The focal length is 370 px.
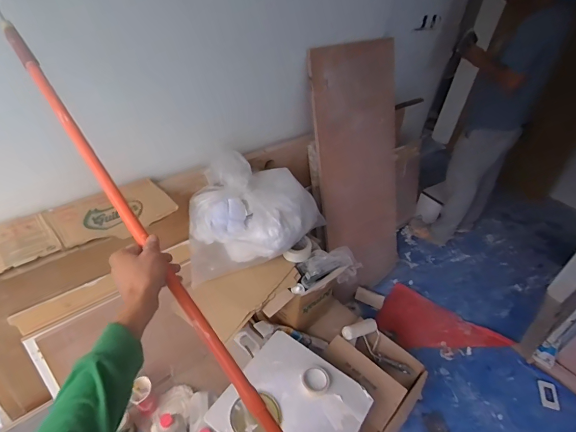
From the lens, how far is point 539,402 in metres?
1.731

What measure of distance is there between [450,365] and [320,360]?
33.55 inches

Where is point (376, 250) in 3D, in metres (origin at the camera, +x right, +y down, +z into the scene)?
(0.531, 0.209, 2.216)

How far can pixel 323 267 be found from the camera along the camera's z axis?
1469mm

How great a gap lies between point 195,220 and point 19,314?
61.0 cm

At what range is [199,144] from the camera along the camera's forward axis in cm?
134.4

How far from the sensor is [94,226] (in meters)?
1.091

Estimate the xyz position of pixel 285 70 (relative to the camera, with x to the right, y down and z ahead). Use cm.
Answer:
(-1.1, -57.8, 146.8)

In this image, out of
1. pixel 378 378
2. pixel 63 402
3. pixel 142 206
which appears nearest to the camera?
pixel 63 402

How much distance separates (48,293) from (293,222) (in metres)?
0.833

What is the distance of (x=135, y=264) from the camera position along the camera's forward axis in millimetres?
500

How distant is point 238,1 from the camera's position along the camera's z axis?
1.275 m

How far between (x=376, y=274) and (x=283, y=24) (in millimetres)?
1460

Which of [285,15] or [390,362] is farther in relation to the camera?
[390,362]

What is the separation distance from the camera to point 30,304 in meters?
1.169

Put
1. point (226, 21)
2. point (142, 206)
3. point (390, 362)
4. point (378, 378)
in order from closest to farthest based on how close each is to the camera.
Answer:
point (142, 206)
point (226, 21)
point (378, 378)
point (390, 362)

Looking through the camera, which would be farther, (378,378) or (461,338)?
(461,338)

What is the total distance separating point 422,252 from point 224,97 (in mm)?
1764

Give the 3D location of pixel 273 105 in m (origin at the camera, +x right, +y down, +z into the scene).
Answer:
(-0.059, -0.450, 1.504)

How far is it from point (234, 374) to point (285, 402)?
2.649ft

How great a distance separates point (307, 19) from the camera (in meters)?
1.481

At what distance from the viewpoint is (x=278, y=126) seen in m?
1.563

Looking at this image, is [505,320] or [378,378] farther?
[505,320]
